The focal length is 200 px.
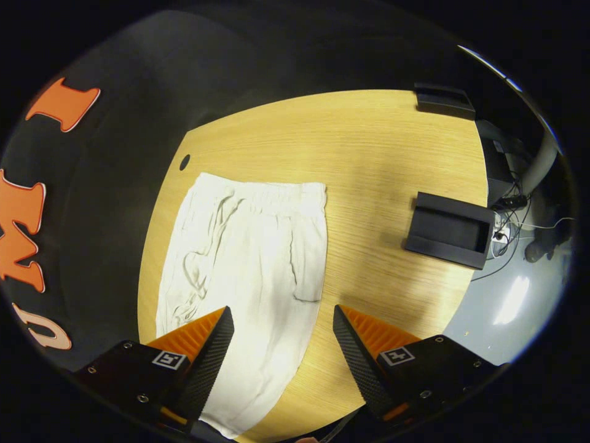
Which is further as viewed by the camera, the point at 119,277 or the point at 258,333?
the point at 119,277

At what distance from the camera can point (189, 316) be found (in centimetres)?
27.1

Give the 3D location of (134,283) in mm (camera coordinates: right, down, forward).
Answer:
(-597, 266, 523)

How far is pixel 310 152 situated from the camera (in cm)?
25.4

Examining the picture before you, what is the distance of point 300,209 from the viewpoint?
22.9 centimetres

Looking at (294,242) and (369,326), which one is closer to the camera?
(369,326)

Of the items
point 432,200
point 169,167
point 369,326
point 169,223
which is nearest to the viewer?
point 369,326

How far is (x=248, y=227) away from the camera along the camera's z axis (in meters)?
0.257

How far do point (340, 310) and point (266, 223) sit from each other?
6.00 inches

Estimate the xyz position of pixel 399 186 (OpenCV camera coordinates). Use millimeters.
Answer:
(106, -40, 178)

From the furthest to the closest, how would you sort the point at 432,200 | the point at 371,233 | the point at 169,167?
the point at 169,167, the point at 371,233, the point at 432,200

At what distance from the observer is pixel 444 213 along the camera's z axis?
0.135 m

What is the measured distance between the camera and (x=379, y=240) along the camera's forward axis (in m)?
0.177

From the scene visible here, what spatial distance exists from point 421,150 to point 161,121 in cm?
72.6

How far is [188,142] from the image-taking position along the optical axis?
529 mm

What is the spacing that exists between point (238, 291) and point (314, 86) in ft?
2.671

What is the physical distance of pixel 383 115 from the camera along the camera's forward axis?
20.1 cm

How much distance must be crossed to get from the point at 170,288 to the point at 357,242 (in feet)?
1.272

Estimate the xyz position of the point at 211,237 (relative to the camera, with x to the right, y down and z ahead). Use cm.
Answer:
(-12.8, 2.7, 28.4)

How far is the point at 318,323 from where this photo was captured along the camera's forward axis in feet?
0.600

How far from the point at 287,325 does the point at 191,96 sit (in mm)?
806

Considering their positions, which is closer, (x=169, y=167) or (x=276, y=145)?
(x=276, y=145)

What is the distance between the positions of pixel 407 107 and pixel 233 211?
0.977 ft
